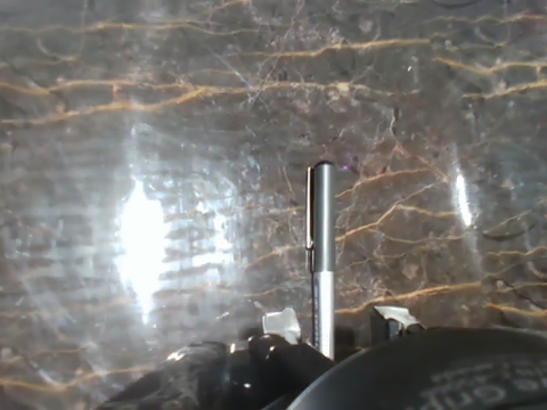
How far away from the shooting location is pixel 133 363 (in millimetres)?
244

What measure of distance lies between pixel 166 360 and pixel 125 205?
80 millimetres

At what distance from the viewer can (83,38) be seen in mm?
272

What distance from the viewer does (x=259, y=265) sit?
0.880 feet

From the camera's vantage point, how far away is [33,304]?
239 mm

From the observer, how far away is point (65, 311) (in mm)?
242

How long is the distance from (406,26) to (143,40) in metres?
0.157

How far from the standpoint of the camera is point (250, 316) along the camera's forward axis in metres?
0.262

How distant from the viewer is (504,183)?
31.1cm

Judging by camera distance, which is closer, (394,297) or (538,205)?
(394,297)

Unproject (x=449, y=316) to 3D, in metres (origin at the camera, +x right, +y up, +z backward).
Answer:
(0.095, -0.060, -0.286)

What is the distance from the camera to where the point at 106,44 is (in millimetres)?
274

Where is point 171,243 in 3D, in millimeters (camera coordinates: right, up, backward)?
(-52, -19, -260)

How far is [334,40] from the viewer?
1.004ft

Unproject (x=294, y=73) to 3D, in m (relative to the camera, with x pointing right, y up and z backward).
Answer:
(0.012, 0.075, -0.296)

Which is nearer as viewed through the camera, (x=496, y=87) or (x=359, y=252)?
(x=359, y=252)

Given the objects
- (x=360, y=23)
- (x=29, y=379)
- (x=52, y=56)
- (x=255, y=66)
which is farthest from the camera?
(x=360, y=23)

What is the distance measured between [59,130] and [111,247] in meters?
0.066

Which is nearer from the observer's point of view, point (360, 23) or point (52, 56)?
point (52, 56)

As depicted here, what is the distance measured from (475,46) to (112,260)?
25.1 centimetres

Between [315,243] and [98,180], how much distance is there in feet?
0.383

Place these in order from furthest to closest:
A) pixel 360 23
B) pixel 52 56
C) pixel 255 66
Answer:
pixel 360 23 → pixel 255 66 → pixel 52 56

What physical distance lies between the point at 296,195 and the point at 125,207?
0.298ft
